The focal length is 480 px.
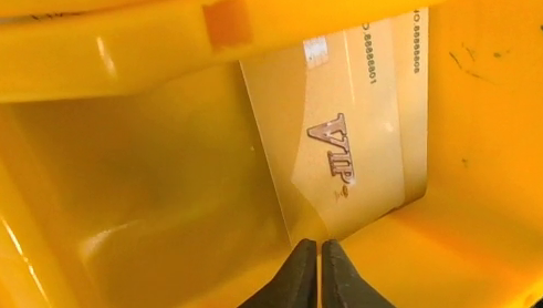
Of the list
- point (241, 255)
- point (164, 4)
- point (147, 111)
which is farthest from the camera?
point (241, 255)

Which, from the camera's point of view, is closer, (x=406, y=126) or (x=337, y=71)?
(x=337, y=71)

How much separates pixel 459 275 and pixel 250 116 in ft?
0.31

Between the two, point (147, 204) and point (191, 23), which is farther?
point (147, 204)

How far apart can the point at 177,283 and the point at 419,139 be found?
0.361 feet

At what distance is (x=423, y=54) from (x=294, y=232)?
0.08 metres

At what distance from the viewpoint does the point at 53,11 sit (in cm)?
6.7

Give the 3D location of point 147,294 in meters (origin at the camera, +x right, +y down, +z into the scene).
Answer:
(-0.041, 0.047, 0.162)

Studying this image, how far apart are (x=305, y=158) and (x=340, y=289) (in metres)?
0.07

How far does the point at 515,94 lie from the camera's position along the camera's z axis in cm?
15.7

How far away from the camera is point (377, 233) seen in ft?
0.63

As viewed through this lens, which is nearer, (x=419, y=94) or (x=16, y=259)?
(x=16, y=259)

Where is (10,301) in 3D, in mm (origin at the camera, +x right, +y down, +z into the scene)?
(-57, 33, 108)

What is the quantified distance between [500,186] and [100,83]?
156mm

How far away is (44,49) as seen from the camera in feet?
0.22

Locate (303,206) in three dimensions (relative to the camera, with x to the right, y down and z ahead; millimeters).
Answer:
(12, 19, 173)

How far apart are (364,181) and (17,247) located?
0.401 feet

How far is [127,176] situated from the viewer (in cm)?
14.7

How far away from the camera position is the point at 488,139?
0.17 metres

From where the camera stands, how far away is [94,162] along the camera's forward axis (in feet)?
0.46

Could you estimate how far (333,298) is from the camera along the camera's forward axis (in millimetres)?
93

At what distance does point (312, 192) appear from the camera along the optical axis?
0.17m

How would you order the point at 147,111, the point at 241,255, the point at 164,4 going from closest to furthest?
the point at 164,4
the point at 147,111
the point at 241,255
